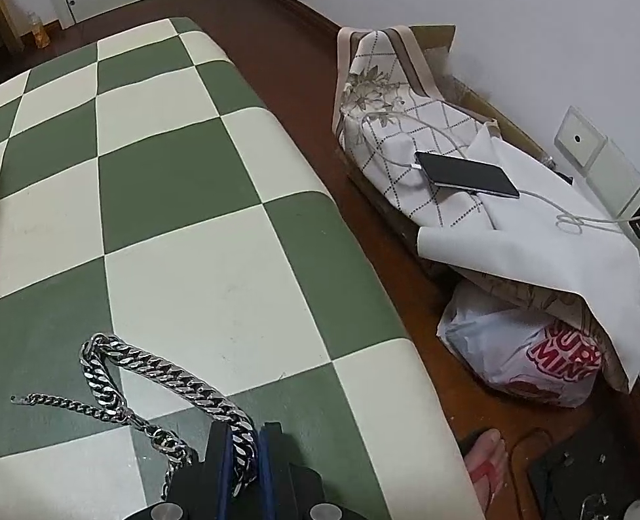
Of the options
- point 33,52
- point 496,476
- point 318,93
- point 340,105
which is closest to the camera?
point 496,476

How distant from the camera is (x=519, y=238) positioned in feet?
1.42

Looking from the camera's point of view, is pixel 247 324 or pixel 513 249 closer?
pixel 247 324

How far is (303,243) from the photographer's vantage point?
6.41 inches

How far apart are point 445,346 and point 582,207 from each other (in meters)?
0.30

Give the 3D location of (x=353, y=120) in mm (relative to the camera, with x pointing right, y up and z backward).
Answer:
(56, 210, -586)

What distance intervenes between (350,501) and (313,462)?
0.02 metres

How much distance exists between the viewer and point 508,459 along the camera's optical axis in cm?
49.3

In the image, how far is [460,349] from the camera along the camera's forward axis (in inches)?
22.00

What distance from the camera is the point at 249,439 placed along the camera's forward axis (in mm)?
112

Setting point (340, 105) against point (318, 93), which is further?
point (318, 93)

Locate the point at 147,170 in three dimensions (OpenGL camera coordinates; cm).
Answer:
(-8.4, 4.8, -18.8)

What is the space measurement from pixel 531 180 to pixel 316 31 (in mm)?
1036

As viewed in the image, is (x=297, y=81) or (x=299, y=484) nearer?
(x=299, y=484)

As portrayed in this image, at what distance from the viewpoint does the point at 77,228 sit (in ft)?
0.54

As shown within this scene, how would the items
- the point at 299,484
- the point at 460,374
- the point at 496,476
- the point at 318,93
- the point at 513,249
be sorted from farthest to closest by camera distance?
the point at 318,93 → the point at 460,374 → the point at 496,476 → the point at 513,249 → the point at 299,484

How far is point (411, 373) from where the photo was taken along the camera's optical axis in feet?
0.44

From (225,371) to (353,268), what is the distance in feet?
0.21

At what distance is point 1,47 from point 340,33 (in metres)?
2.01

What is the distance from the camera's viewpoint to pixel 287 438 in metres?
0.12

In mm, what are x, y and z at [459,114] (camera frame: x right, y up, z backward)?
(252, 262, -656)

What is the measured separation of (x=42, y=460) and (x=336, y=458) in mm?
104

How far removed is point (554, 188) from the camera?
52.5 centimetres
